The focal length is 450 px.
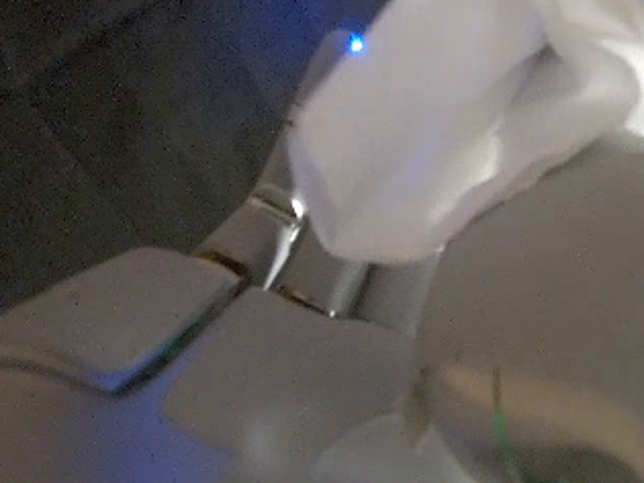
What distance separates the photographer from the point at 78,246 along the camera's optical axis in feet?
1.798

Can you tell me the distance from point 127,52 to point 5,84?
110mm

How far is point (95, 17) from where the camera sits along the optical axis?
0.477m

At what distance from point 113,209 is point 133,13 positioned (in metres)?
0.187

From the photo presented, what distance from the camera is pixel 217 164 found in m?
0.534

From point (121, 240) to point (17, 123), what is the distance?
0.450 feet

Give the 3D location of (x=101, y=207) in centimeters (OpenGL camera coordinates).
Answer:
(-22.4, 3.5, -53.7)

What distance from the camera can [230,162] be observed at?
0.534m

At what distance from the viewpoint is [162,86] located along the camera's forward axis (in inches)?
19.78

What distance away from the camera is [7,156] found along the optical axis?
0.513 meters

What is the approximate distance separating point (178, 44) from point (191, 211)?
0.164 m

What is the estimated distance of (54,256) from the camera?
54.9 centimetres

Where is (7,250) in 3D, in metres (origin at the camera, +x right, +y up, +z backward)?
(-0.311, -0.006, -0.542)

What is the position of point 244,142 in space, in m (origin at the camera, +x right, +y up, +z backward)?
(-0.081, 0.103, -0.528)

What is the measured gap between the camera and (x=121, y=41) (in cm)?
48.6

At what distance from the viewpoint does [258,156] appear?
53.4 cm
